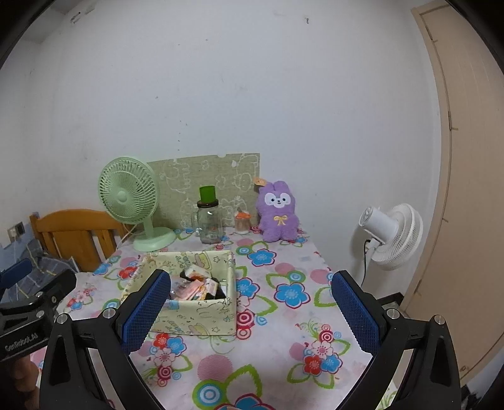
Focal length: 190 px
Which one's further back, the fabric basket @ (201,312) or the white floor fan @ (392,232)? The white floor fan
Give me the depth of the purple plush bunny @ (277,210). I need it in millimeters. About 634mm
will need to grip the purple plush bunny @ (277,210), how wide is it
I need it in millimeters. About 124mm
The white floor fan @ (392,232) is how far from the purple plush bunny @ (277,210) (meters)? About 0.469m
